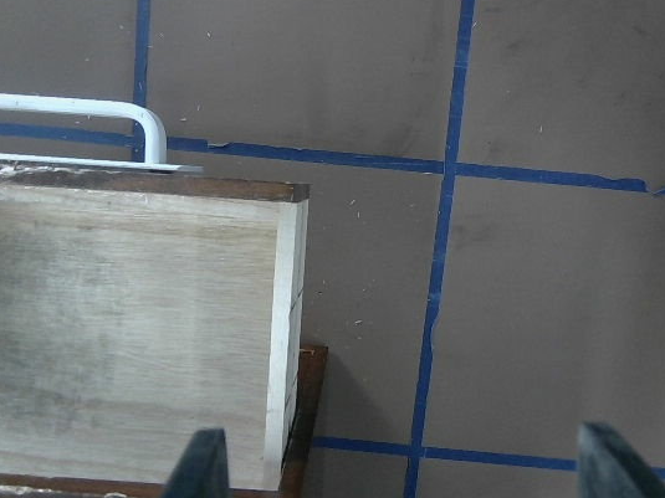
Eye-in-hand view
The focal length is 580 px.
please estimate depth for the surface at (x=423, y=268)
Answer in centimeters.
46.0 cm
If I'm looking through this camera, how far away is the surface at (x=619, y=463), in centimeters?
12.2 cm
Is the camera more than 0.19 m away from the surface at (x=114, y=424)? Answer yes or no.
yes
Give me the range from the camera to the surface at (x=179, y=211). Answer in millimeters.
334 mm
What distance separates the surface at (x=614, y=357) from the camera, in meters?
0.465 m
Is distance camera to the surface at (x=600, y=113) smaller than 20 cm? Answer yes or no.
no
